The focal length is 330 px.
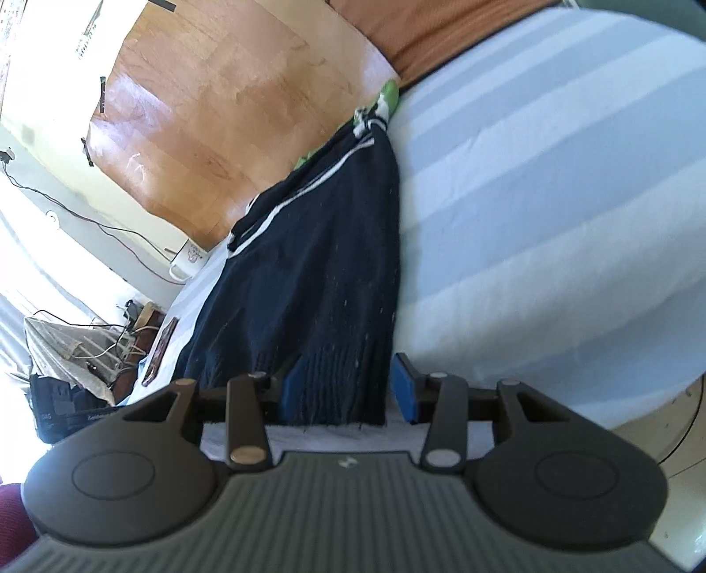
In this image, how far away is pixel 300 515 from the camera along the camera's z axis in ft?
0.136

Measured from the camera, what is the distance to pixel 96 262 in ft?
2.680

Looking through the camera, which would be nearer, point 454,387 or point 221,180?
point 454,387

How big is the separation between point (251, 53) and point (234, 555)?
676 millimetres

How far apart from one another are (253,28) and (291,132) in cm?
23.2

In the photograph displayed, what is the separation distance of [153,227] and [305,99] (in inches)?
22.85

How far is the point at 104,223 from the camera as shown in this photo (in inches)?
31.78

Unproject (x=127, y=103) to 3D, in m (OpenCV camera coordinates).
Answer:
(-0.526, -0.427, 0.543)

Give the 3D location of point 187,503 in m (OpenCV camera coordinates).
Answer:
(-0.027, 0.036, 0.040)

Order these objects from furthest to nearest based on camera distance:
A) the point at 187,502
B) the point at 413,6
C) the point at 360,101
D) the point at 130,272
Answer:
the point at 130,272 > the point at 360,101 > the point at 413,6 > the point at 187,502

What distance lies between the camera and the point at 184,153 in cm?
63.8

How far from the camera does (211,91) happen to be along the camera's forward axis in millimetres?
536

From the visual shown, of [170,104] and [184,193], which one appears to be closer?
[170,104]

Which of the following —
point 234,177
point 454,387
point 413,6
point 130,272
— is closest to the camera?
point 454,387

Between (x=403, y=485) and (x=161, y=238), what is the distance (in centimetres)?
97.9

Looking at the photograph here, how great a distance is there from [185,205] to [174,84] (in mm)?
315

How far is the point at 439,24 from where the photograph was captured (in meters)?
0.394

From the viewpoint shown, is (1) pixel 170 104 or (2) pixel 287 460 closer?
(2) pixel 287 460

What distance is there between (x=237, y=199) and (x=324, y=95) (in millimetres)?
327

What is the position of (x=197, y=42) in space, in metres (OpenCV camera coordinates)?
(-0.306, -0.479, 0.458)

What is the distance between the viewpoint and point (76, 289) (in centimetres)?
85.9

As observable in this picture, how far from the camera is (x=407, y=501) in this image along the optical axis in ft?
0.146

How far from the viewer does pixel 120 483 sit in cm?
4.0
